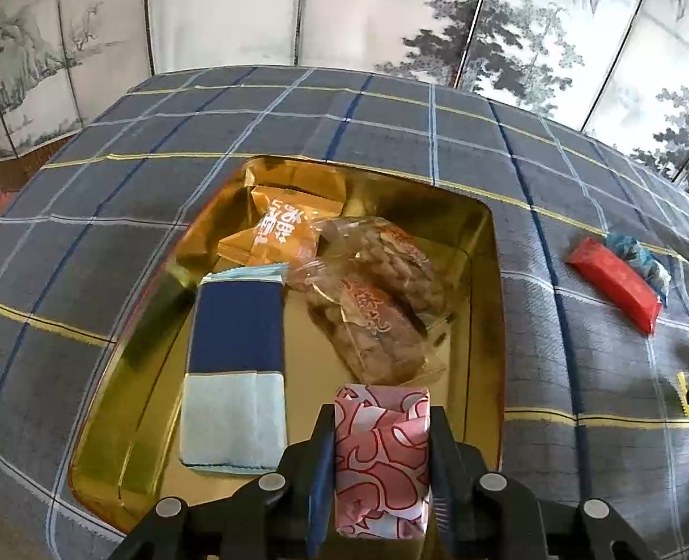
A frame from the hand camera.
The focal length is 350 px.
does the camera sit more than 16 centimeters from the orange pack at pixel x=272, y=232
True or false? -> true
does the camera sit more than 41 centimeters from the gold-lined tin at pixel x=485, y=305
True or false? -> false
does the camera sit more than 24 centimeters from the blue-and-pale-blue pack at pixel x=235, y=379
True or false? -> false
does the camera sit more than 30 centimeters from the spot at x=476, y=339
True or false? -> false
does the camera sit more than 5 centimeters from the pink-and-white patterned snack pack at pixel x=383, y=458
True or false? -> true
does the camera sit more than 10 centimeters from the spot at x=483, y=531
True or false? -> false
